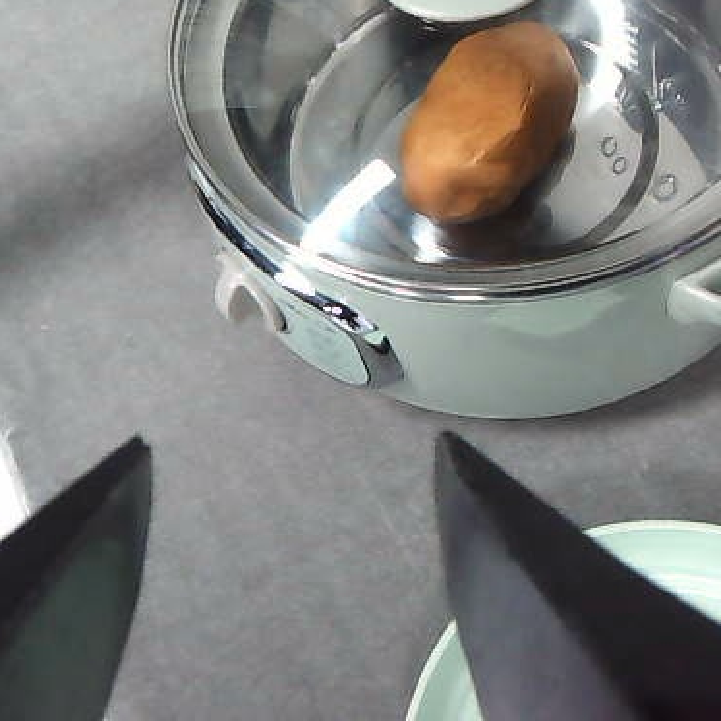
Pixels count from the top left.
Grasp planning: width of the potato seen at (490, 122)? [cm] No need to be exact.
6 cm
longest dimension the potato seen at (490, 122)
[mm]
90 mm
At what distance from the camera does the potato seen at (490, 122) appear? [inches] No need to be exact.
13 in
